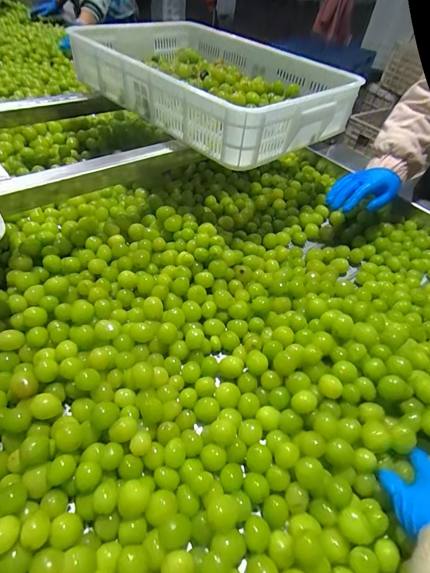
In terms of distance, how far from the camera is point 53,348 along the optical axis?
479 millimetres

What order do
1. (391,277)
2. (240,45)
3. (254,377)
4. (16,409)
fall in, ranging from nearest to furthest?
(16,409)
(254,377)
(391,277)
(240,45)

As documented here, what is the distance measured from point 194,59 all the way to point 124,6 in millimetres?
1140

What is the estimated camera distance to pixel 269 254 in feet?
2.238

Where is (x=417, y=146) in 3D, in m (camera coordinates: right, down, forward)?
(0.433, -0.300, 0.710)

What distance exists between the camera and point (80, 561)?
0.321 meters

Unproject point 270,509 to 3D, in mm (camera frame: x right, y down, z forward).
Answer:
(63, 253, 375)

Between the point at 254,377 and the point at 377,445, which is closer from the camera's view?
the point at 377,445

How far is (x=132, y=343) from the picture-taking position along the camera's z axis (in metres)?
0.503

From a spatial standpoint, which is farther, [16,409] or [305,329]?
[305,329]

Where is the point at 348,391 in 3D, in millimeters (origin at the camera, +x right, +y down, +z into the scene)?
(177, 140, 441)

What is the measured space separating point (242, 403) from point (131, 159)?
477 millimetres

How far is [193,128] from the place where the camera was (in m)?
0.630

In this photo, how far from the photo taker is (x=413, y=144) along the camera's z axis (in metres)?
0.711

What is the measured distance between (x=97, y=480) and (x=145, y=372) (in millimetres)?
131

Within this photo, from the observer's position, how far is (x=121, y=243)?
62.9 cm

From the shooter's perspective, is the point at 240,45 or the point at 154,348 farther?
the point at 240,45

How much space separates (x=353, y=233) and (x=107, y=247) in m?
0.549

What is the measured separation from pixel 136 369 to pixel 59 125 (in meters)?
0.787

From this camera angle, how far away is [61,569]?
1.032 feet

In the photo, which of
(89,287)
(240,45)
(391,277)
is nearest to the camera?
(89,287)

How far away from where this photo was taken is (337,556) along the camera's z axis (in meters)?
0.339

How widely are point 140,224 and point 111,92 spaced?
1.239 ft
